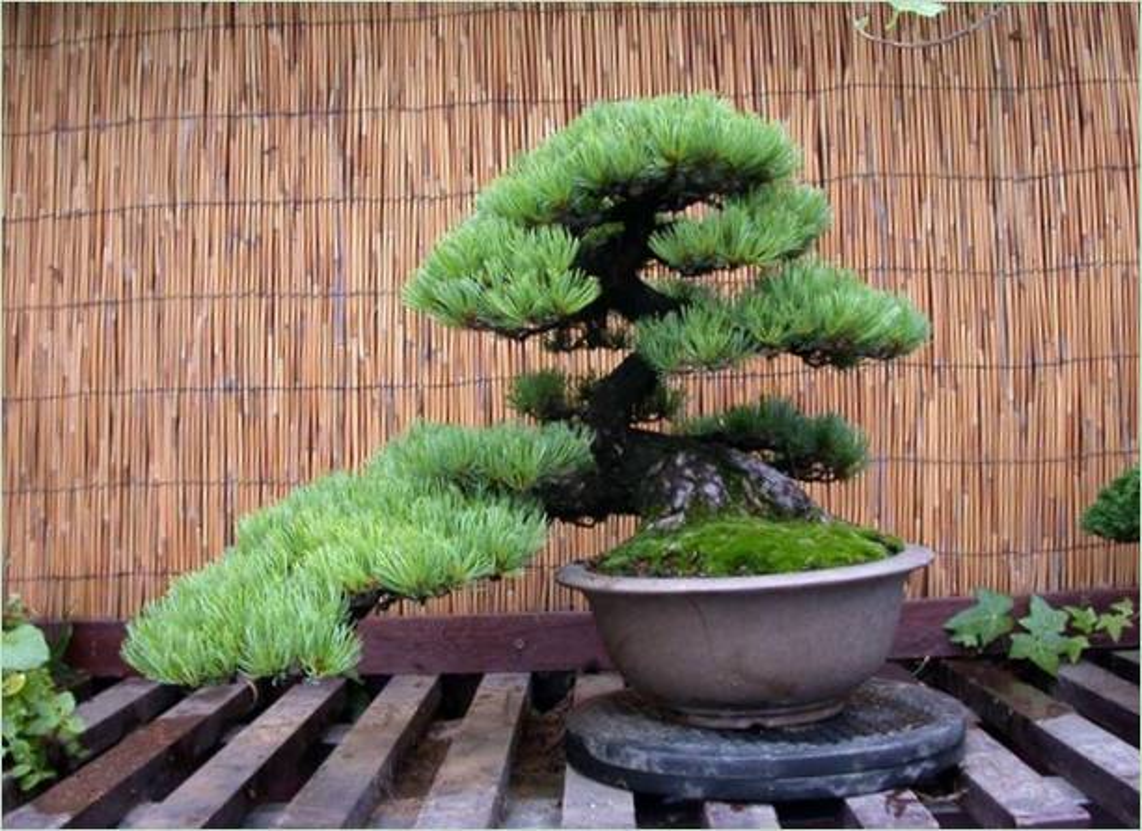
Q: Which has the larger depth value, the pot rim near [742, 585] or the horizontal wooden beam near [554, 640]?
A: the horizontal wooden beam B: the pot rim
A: A: the horizontal wooden beam
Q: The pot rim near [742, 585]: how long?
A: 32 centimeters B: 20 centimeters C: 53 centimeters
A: A: 32 centimeters
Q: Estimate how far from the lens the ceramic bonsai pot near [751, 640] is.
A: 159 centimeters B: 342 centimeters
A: A: 159 centimeters
